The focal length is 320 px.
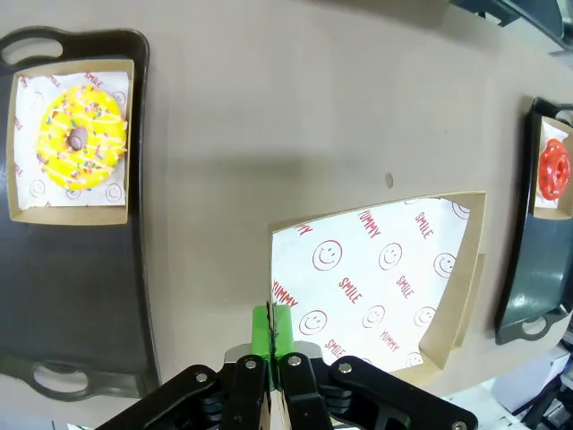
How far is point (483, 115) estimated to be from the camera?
1.167 ft

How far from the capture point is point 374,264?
165mm

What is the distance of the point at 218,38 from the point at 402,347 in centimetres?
31.3

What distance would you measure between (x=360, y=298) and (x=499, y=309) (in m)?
0.405

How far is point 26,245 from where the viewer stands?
0.276 meters

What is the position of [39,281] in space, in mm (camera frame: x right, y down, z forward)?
(-269, 67, 287)

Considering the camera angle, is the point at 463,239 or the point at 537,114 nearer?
the point at 463,239

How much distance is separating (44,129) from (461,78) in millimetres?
464

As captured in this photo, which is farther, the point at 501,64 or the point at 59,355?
the point at 501,64

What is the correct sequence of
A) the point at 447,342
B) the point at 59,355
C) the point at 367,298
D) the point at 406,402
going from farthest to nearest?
the point at 59,355, the point at 447,342, the point at 367,298, the point at 406,402

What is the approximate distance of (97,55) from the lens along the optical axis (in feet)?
0.832

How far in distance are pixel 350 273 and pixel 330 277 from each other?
11 millimetres

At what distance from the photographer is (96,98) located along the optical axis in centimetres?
23.4

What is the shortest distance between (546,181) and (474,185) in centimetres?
13.2

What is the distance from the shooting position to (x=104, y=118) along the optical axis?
23.7cm

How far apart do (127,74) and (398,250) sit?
26.7 centimetres

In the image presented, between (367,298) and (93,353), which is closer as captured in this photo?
(367,298)

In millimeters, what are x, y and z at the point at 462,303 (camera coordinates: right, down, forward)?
(121, 55, 189)

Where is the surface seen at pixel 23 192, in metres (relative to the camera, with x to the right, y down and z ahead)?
(-0.256, -0.029, 0.250)

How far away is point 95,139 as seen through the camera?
0.239 metres

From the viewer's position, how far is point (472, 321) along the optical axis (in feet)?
1.392

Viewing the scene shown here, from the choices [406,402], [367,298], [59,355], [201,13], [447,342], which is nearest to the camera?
[406,402]

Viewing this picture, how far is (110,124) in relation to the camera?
9.48 inches
